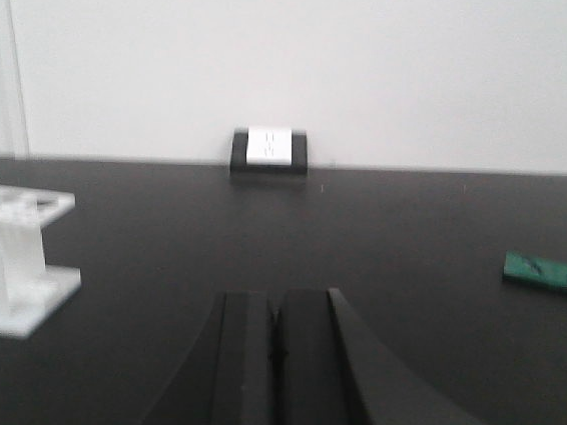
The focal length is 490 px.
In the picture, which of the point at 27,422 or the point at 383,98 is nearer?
the point at 27,422

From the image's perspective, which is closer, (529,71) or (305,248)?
(305,248)

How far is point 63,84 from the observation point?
0.950 m

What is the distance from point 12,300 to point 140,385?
174mm

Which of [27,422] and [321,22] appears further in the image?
[321,22]

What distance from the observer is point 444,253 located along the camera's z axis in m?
0.622

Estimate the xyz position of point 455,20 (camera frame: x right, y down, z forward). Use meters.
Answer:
(0.318, -0.357, 0.916)

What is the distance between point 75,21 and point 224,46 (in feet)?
0.920

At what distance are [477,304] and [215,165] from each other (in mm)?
573

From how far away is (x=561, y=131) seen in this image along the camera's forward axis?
0.995 m

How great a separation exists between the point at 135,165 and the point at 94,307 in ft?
1.633

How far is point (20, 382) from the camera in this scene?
377 mm

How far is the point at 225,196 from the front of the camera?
30.96 inches

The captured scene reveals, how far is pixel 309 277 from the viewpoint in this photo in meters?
0.547

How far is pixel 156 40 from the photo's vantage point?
923 millimetres

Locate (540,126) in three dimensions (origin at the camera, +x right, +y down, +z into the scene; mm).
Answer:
(507, -171, 991)

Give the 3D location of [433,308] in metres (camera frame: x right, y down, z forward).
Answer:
(0.149, 0.096, 0.502)

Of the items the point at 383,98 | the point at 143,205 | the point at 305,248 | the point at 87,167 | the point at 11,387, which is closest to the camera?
the point at 11,387

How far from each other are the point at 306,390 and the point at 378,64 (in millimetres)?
931

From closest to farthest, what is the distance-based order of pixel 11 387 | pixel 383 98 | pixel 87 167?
pixel 11 387 < pixel 87 167 < pixel 383 98

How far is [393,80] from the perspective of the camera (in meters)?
0.955

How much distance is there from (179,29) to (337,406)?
93.8cm

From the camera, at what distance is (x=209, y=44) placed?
92.7 centimetres
